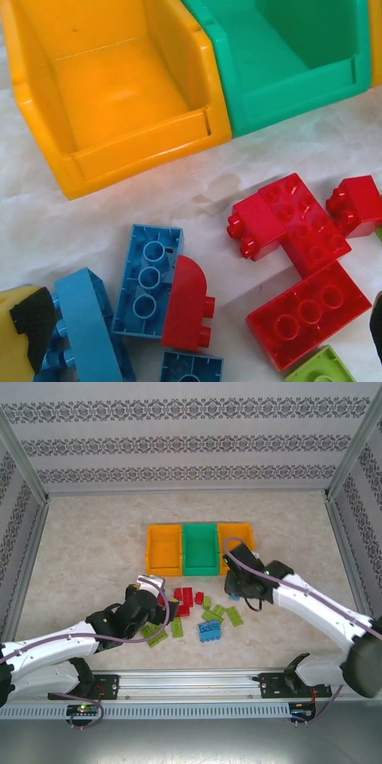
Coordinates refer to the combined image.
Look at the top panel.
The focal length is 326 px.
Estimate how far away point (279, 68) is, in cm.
30.2
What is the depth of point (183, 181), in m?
0.246
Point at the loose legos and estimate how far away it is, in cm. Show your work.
Pixel: (305, 312)
Endpoints: (261, 346), (351, 280)
Apparent size = √((351 − 261)² + (346 − 280)²) = 112 px
Physical size ≈ 6.5 cm
Distance = focal length × physical size / apparent size = 326 × 6.5 / 112 = 18.9 cm
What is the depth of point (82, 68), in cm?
30.2
